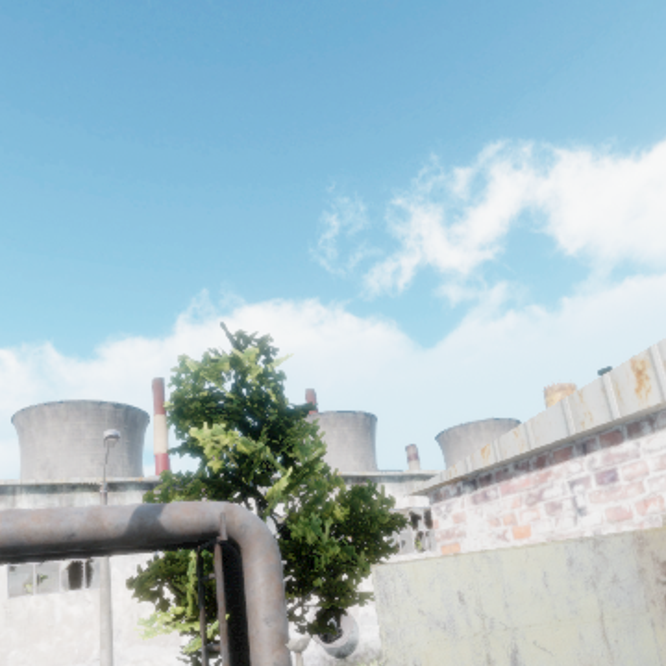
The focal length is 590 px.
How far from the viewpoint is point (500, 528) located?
22.3ft

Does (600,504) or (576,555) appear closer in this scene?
(576,555)

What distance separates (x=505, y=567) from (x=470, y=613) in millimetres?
487

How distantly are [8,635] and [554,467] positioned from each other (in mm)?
24060

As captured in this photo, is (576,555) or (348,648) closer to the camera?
(576,555)

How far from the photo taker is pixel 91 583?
3974 centimetres

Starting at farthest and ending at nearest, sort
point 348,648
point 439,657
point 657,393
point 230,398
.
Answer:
point 348,648 > point 230,398 > point 657,393 > point 439,657

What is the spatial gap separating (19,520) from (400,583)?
209 inches

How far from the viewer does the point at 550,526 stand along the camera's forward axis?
20.2 feet

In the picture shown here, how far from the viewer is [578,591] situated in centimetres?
454

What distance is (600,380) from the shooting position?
18.4 ft

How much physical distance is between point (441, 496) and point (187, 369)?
21.8 ft

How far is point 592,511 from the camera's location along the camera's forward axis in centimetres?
571

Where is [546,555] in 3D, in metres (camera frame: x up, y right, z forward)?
(-1.88, 1.80, 4.64)

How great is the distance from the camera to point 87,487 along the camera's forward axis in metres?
25.7

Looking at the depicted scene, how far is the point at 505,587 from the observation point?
448 centimetres

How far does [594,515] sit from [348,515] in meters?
6.10

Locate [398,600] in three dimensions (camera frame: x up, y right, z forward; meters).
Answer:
(-2.11, 0.52, 4.34)

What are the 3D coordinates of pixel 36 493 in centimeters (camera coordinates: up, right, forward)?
(-693, -1242, 2473)

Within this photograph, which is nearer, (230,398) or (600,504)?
(600,504)

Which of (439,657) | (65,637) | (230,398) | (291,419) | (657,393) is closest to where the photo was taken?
(439,657)

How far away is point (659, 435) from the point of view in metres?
5.23

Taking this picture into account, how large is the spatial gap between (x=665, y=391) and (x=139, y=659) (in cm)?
2526
